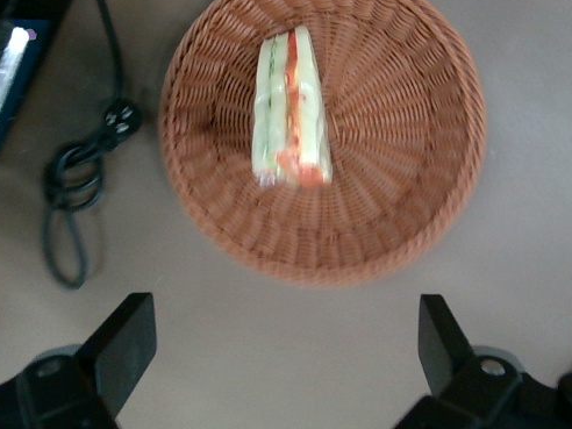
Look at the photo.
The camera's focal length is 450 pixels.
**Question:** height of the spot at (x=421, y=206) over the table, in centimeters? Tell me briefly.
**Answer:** The spot at (x=421, y=206) is 3.2 cm above the table.

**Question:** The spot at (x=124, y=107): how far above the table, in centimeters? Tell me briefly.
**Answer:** Relative to the table, the height of the spot at (x=124, y=107) is 2.0 cm.

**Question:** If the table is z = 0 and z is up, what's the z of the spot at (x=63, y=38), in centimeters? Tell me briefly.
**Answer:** Relative to the table, the height of the spot at (x=63, y=38) is 0.0 cm.

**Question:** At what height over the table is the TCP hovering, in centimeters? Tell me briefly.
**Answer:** The fingertips are 30.4 cm off the table.

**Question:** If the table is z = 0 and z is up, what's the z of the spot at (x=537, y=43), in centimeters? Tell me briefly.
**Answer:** The spot at (x=537, y=43) is 0.0 cm above the table.

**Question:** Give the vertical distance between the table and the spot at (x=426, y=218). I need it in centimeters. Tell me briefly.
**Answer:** Measured up from the table, the spot at (x=426, y=218) is at 4.3 cm.

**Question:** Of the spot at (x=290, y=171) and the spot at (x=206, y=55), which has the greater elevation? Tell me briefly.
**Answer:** Of the spot at (x=290, y=171) and the spot at (x=206, y=55), the spot at (x=290, y=171) is higher.

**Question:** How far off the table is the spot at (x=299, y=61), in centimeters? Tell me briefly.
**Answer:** Measured up from the table, the spot at (x=299, y=61) is at 6.6 cm.

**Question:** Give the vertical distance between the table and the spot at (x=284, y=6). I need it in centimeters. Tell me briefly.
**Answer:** Relative to the table, the height of the spot at (x=284, y=6) is 2.3 cm.

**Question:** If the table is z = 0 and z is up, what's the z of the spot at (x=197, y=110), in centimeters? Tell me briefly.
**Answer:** The spot at (x=197, y=110) is 2.3 cm above the table.

